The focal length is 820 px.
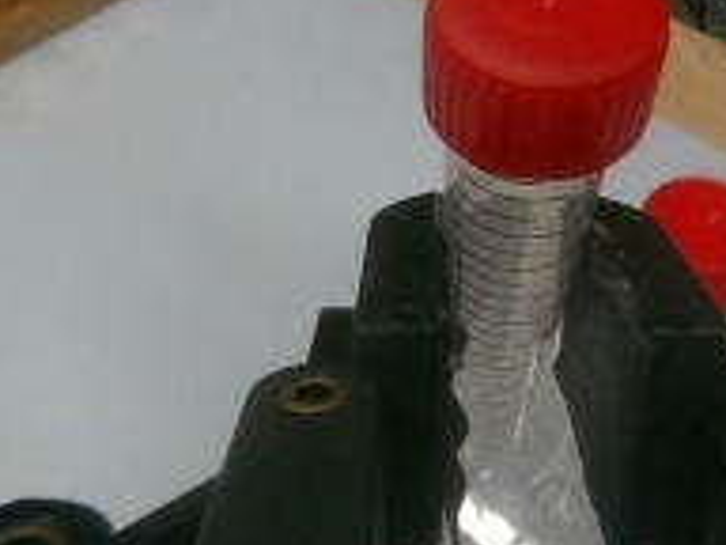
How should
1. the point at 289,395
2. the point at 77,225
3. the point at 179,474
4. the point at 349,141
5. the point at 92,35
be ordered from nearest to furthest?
the point at 289,395 < the point at 179,474 < the point at 77,225 < the point at 349,141 < the point at 92,35

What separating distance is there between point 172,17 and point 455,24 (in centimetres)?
32.7

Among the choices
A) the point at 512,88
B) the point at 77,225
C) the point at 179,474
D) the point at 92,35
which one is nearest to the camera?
the point at 512,88

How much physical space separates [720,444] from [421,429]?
2.7 cm

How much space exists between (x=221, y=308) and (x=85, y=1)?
16.6 cm

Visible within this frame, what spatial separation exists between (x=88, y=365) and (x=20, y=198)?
0.07 m

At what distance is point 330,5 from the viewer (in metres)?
0.36

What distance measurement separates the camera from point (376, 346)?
0.07m

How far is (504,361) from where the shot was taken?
9.0 cm

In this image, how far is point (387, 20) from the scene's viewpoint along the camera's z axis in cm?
35.6

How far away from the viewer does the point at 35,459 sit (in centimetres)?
23.5

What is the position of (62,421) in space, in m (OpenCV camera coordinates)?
(-0.084, 0.042, 0.242)

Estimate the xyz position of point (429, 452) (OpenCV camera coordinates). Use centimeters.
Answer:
(0.6, 1.7, 7.7)

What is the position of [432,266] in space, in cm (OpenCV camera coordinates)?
(0.7, -0.1, 8.4)

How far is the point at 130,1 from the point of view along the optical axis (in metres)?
0.36

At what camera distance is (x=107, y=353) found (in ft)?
0.83

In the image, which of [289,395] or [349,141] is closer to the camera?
[289,395]

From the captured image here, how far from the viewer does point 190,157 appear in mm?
305

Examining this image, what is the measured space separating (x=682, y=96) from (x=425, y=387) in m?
0.33

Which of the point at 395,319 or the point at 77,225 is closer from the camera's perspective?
the point at 395,319

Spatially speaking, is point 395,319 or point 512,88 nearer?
point 512,88

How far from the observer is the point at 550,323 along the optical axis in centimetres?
8.7
